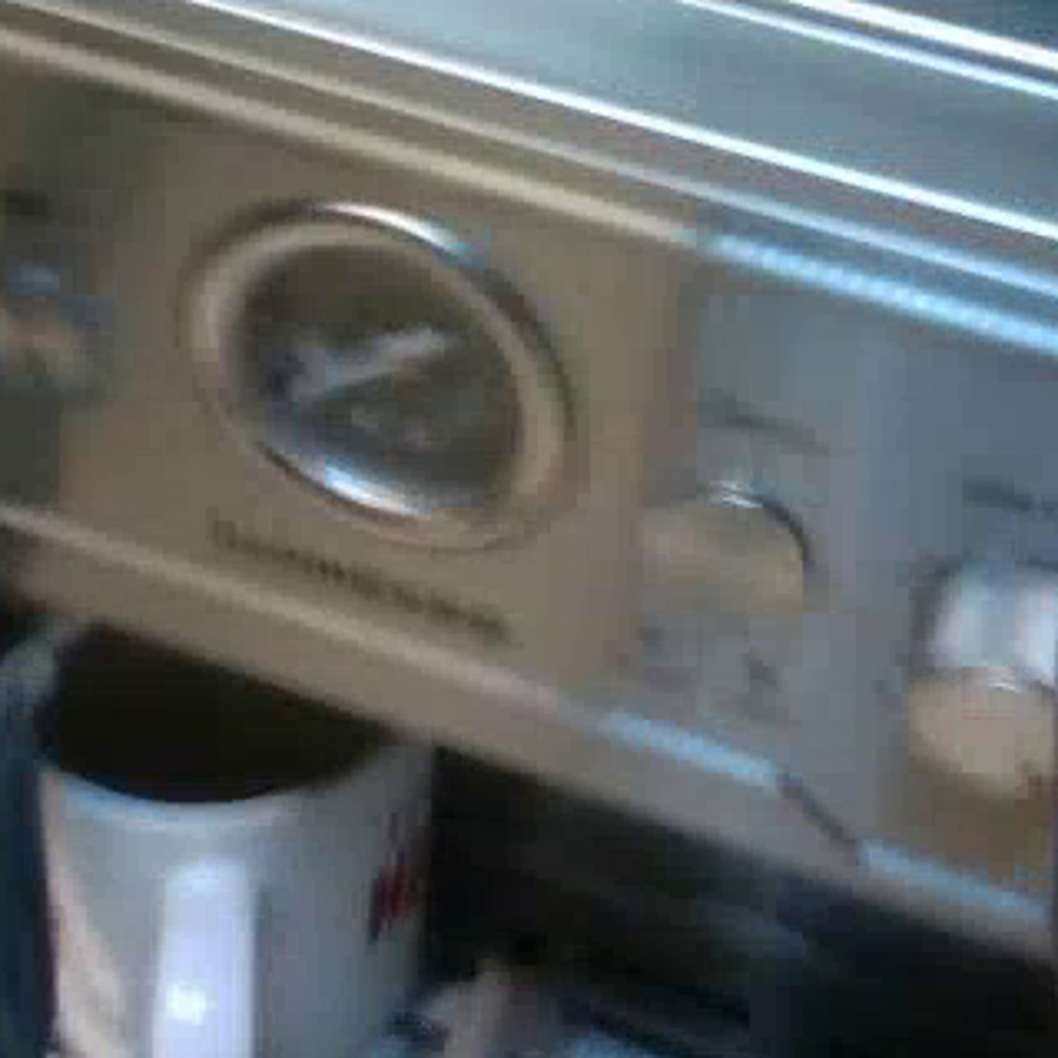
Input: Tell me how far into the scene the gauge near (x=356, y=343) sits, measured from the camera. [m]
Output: 0.228 meters
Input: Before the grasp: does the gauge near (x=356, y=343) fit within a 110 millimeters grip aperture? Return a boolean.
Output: true
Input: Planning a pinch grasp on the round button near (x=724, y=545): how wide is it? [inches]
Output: 0.8 inches
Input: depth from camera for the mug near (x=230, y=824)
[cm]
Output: 34.6 centimeters
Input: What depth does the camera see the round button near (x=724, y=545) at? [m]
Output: 0.224 meters
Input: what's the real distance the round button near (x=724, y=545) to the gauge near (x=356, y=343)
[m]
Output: 0.047 meters
